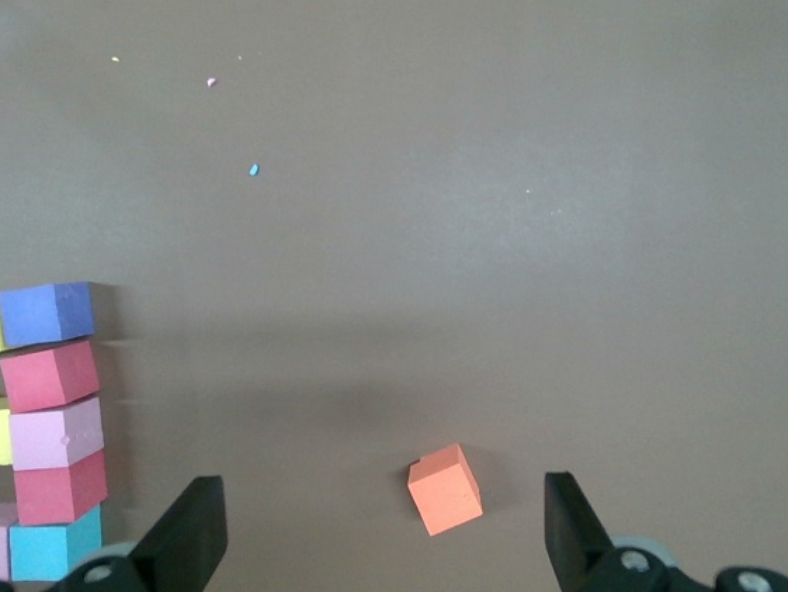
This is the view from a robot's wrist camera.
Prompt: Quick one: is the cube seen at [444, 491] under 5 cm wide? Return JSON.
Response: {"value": false}

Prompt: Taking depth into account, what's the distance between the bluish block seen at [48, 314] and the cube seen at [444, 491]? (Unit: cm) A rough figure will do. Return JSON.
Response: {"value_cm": 45}

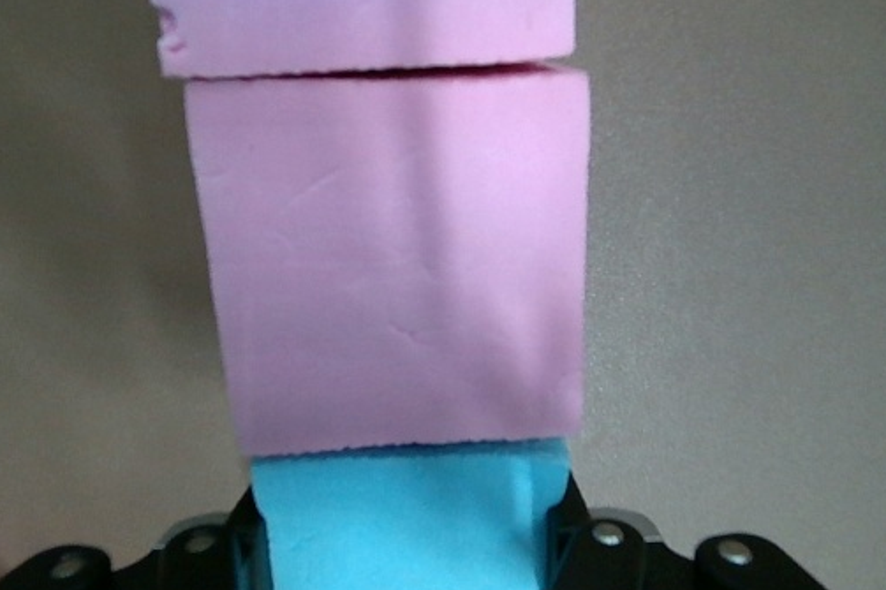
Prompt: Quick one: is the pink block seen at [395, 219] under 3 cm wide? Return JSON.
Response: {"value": false}

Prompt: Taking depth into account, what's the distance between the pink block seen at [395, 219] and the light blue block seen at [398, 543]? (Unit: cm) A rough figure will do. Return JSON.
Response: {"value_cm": 6}

